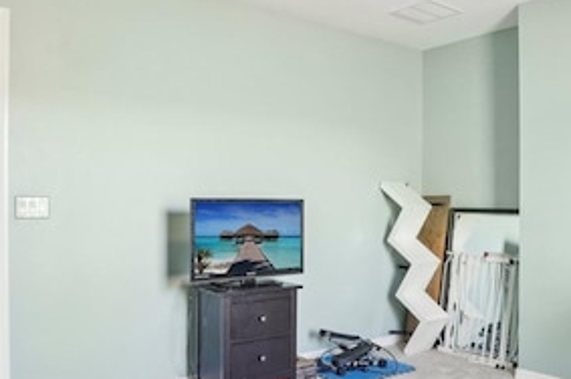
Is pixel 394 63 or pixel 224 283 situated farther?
pixel 394 63

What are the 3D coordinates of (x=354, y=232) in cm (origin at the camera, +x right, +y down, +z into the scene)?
(55, 34, 463)

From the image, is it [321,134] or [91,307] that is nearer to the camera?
[91,307]

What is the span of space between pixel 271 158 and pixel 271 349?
1353 millimetres

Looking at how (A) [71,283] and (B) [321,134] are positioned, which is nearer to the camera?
(A) [71,283]

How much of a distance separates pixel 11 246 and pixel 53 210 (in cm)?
28

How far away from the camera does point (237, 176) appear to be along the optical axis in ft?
13.3

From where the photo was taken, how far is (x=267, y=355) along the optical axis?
351 centimetres

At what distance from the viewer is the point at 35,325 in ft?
11.0

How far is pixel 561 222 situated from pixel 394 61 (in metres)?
2.03

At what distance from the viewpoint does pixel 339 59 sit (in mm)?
4584

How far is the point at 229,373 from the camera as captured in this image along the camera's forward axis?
336 cm

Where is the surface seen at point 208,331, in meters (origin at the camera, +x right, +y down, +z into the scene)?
(-0.43, 0.84, 3.54)

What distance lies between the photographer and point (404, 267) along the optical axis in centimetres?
489

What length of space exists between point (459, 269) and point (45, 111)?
307cm

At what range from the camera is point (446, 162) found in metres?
4.88

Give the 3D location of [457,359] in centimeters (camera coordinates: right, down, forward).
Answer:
(129, 127, 427)

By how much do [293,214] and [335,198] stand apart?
73 centimetres

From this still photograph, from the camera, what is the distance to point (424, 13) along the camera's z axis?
13.4 feet

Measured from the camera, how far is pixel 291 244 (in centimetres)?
387

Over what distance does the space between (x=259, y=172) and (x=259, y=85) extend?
595 mm
